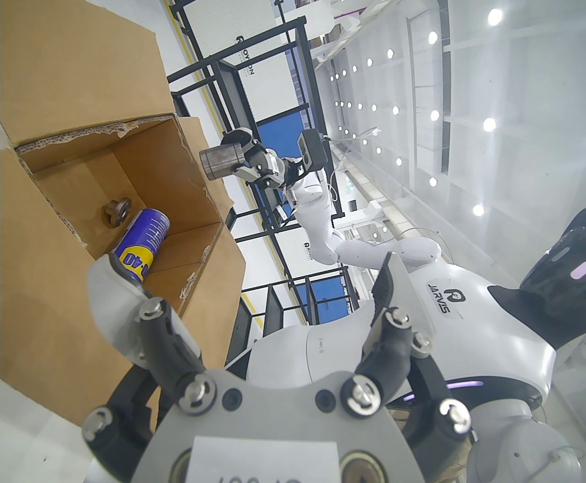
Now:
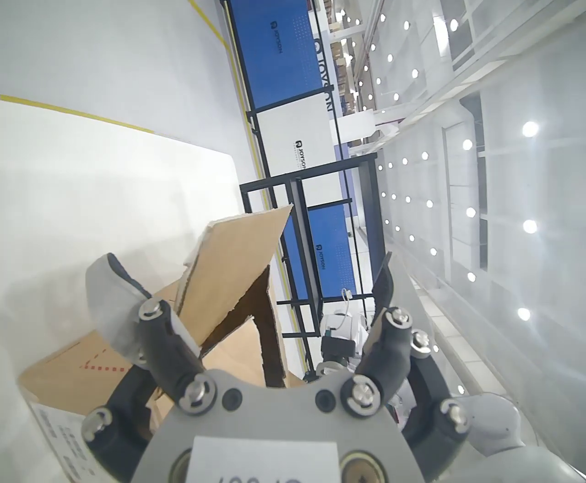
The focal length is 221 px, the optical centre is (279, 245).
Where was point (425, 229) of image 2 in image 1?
[391, 139]
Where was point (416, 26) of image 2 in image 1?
out of view
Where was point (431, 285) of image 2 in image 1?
[397, 195]
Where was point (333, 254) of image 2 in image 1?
hidden
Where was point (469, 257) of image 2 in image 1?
[432, 162]
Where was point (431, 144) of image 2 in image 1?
[396, 40]
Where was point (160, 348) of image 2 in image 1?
on the gripper
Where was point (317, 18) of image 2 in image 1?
out of view
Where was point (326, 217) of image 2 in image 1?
[286, 132]
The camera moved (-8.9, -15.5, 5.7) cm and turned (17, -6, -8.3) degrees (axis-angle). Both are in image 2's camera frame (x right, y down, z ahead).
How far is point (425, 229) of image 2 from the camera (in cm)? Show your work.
Same point in image 1: (391, 139)
Lens distortion: small
Without the rotation = (391, 139) rotated by (-17, 6, 8.3) degrees = (420, 225)
Parallax in x = 420 - 425 = -5 px, too small to triangulate
Depth ≈ 559.4 cm
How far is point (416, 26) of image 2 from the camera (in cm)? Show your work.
Same point in image 1: out of view, so can't triangulate
Depth ≈ 363.2 cm
